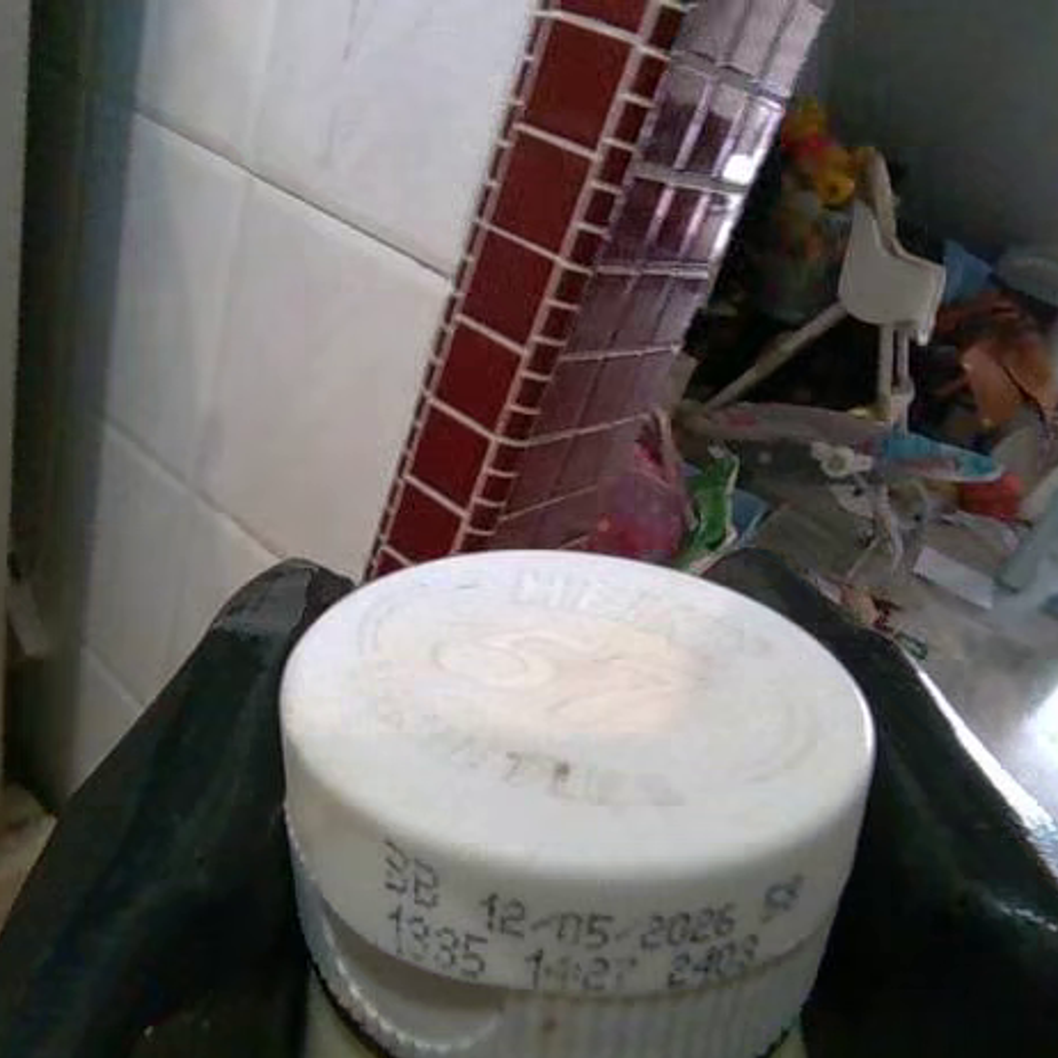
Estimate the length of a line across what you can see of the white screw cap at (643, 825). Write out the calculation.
True size ≈ 3.6 cm
Opposite edges: (287, 825), (859, 825)
Size in pixels = 859 - 287 = 572 px
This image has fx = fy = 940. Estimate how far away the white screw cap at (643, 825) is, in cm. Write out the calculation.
Depth = focal length * true size / size in pixels = 940 * 3.6 / 572 = 5.9 cm
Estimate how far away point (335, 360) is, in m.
0.56
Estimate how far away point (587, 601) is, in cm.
7.4
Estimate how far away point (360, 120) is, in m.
0.49
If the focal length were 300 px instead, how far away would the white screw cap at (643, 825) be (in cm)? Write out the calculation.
Depth = focal length * true size / size in pixels = 300 * 3.6 / 572 = 1.9 cm
